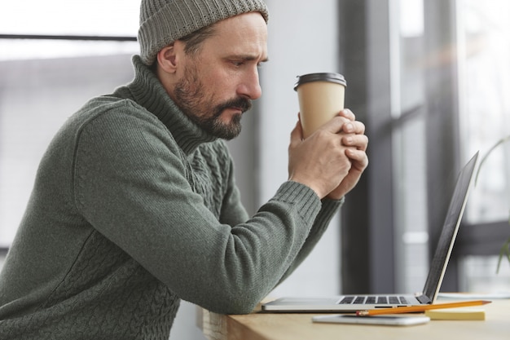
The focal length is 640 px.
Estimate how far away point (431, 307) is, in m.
0.824
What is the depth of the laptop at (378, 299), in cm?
98.3
